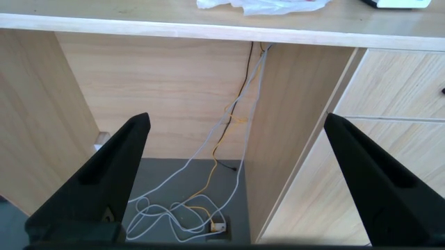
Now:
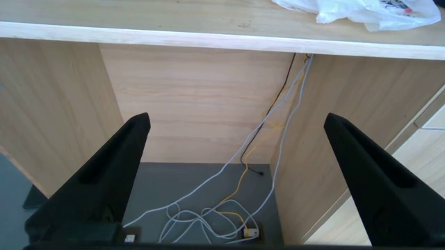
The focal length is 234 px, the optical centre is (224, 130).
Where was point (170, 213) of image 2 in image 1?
[139, 207]
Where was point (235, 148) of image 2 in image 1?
[206, 144]
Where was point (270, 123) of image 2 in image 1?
[234, 118]
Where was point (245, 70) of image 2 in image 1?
[205, 64]
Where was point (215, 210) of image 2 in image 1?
[184, 204]
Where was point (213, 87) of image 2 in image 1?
[176, 82]
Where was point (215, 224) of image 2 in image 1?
[183, 218]
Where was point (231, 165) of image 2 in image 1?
[203, 161]
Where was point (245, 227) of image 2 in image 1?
[211, 221]
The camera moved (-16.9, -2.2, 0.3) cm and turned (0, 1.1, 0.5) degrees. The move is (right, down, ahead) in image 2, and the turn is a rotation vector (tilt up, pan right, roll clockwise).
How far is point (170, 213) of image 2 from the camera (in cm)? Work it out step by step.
In image 1: (139, 207)
Lens distortion: small
With the camera's turn undone = (139, 207) rotated by (0, -1.1, -0.5) degrees = (135, 208)
Shift in x = 135 - 170 = -35 px
Pixels from centre = 135 - 224 = -89 px
Depth = (focal length * move right - pixels from centre * move ahead) / shift = (234 * (-16.9) - (-89) * 0.3) / (-35) = (-3954.6 - (-26.7)) / (-35) = -3927.9 / (-35) = 112.2 cm
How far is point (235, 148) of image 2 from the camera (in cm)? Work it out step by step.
In image 1: (206, 144)
Lens distortion: small
With the camera's turn undone = (206, 144) rotated by (0, -1.1, -0.5) degrees = (202, 144)
Shift in x = 202 - 235 = -33 px
Pixels from centre = 202 - 224 = -22 px
Depth = (focal length * move right - pixels from centre * move ahead) / shift = (234 * (-16.9) - (-22) * 0.3) / (-33) = (-3954.6 - (-6.6)) / (-33) = -3948 / (-33) = 119.6 cm
